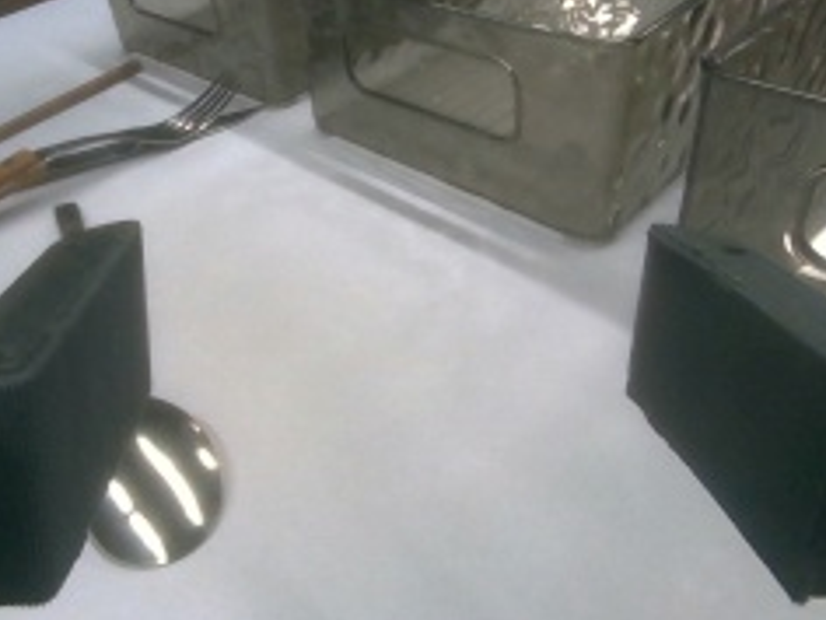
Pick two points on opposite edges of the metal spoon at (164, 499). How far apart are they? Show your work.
Physical span ≈ 4.2 cm
Edges: (134, 564), (200, 425)
Span in the image = √((200 − 134)² + (564 − 425)²) = 154 px
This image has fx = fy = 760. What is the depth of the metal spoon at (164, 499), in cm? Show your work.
Depth = focal length × physical span ÷ span in the image = 760 × 4.2 ÷ 154 = 20.7 cm
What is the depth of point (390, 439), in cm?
21.2
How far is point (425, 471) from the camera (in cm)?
20.3
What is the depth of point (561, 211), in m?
0.27
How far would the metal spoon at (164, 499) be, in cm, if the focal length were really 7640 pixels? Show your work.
Depth = focal length × physical span ÷ span in the image = 7640 × 4.2 ÷ 154 = 208.4 cm
